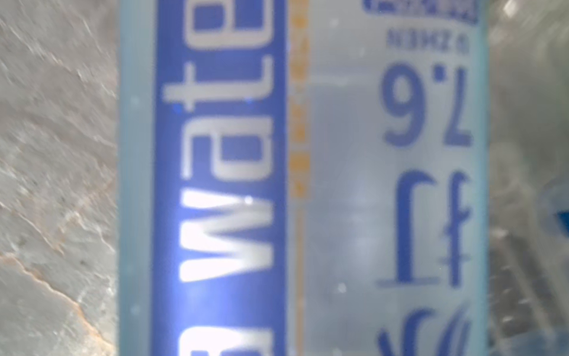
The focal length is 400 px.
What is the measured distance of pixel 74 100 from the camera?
18.7 cm

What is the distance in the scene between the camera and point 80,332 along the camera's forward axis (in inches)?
6.94

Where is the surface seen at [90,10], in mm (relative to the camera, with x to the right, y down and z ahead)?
(-92, -75, 191)

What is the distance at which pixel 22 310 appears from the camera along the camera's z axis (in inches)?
7.00

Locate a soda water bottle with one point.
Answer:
(301, 170)

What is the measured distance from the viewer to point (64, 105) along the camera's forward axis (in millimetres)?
187

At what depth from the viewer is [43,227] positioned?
0.181 meters

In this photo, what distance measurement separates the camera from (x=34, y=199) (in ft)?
0.599

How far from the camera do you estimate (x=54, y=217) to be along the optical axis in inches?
7.15

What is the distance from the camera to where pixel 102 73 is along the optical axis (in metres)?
0.188
